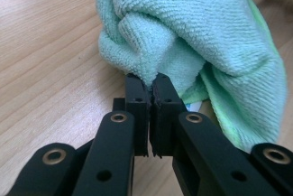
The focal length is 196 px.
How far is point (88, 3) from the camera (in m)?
0.172
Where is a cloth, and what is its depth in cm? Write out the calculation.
Location: (194, 41)
Opposite edges: (117, 67), (284, 67)
Apparent span = 284 − 117 = 167 px
Physical span ≈ 8.7 cm
Depth = focal length × physical span ÷ apparent span = 196 × 8.7 ÷ 167 = 10.2 cm
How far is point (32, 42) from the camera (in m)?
0.144
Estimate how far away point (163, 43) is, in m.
0.098
